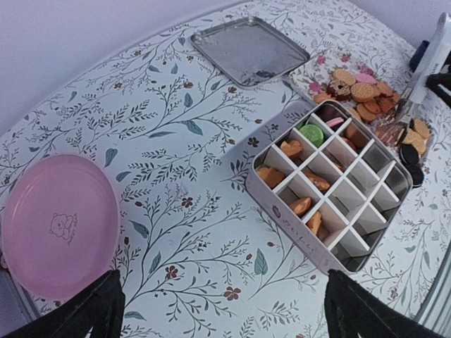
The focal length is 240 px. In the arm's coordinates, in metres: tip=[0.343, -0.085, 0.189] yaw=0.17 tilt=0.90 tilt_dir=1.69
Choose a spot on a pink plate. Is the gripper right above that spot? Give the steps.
Pink plate: at (60, 227)
Where the gripper would land: (214, 278)
Error right in the image ~ -0.212 m
Error up in the image ~ 0.048 m
Image right, in the arm's axes = (cos(yaw), sin(yaw)) = (cos(0.17), sin(0.17)) = (0.986, 0.169)
Image up, in the arm's axes = (-sin(yaw), cos(yaw)) = (-0.169, 0.986)
Move = error right * image right + error up * image up = -0.212 * (0.986, 0.169) + 0.048 * (-0.169, 0.986) = (-0.217, 0.012) m
Goal = tip + move = (0.343, -0.085) + (-0.217, 0.012) = (0.126, -0.073) m
Length of the move = sqrt((-0.217)**2 + 0.012**2) = 0.217 m
Lined up (within 0.02 m)? 0.217 >= 0.02, so no
